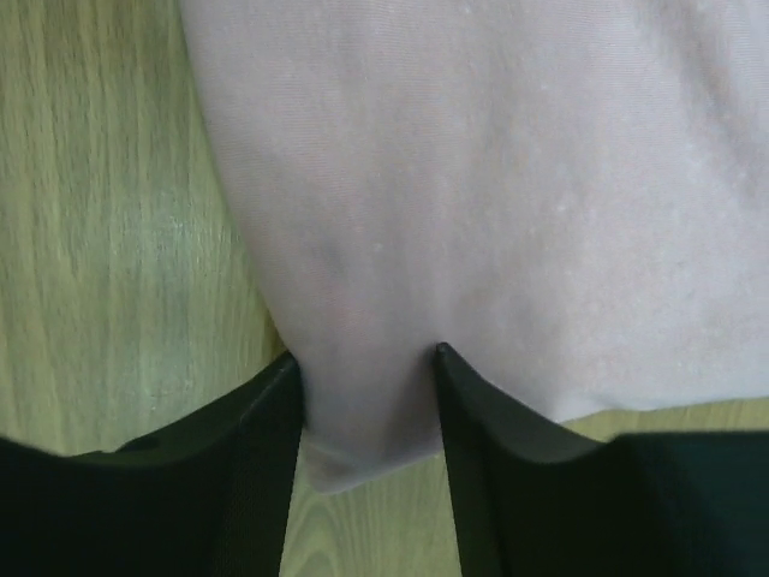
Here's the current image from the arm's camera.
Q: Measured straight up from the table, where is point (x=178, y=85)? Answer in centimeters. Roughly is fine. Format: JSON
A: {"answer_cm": 0}
